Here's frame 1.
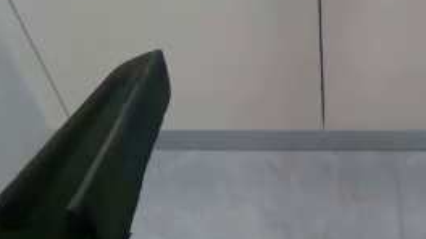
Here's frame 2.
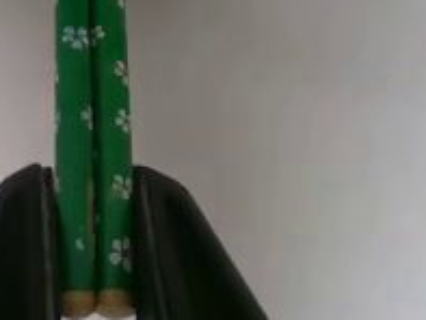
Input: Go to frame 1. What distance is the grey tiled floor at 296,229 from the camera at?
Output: 0.876 metres.
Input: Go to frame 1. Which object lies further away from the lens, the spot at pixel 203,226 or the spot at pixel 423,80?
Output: The spot at pixel 203,226.
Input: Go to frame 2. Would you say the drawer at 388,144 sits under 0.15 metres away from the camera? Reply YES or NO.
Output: NO.
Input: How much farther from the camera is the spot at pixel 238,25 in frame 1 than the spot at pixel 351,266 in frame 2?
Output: 0.413 metres.
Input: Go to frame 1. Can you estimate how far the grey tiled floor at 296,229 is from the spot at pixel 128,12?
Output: 0.433 metres.
